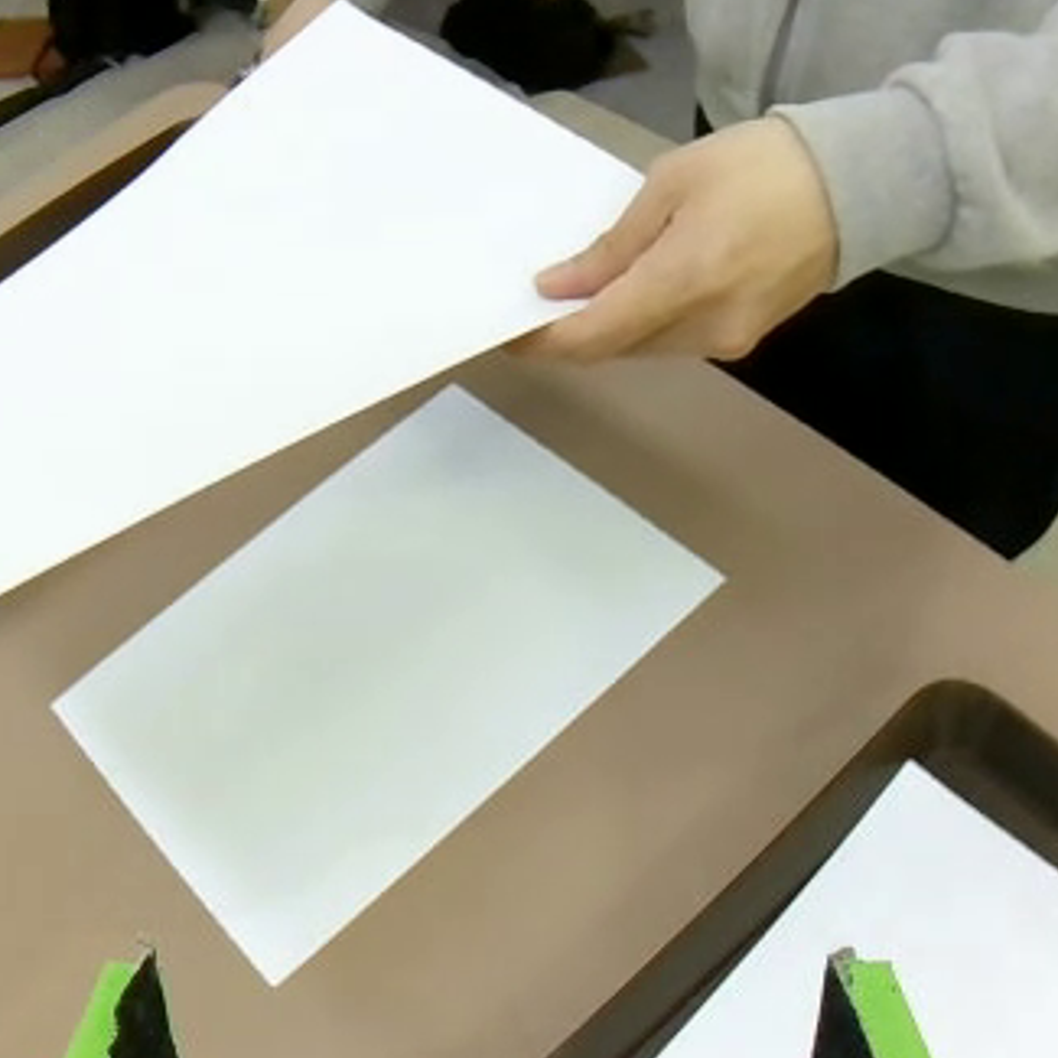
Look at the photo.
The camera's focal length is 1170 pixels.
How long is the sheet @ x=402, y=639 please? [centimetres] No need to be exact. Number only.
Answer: 29
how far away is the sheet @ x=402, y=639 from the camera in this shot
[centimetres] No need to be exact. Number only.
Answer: 59
